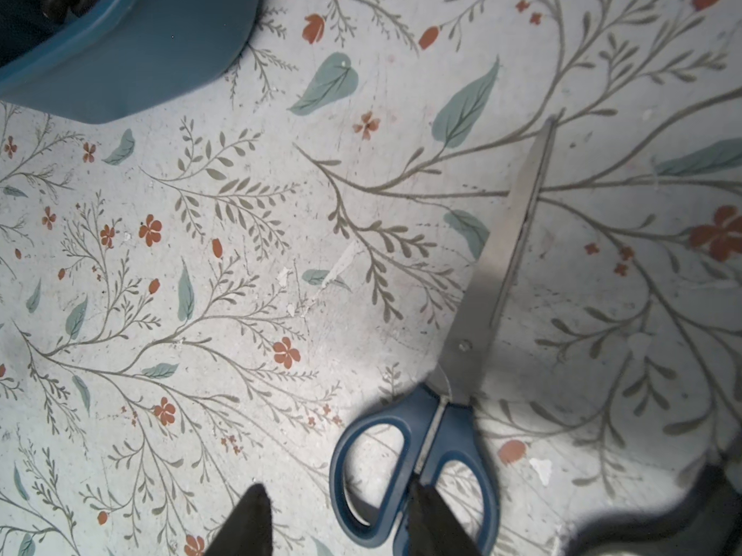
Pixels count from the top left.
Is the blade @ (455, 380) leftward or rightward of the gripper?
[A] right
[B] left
A

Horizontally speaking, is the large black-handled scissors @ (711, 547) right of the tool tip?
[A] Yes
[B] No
A

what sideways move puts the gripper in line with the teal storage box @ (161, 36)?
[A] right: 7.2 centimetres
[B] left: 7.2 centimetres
B

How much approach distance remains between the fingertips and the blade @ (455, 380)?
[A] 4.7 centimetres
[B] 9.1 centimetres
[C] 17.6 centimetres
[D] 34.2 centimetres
A

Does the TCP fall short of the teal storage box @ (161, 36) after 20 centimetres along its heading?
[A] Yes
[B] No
B

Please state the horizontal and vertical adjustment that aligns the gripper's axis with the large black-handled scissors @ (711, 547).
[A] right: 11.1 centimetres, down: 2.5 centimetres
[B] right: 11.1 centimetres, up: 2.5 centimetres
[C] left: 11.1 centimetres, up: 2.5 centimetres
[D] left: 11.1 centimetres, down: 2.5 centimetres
A

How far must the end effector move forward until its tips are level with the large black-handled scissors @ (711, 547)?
0.5 centimetres.

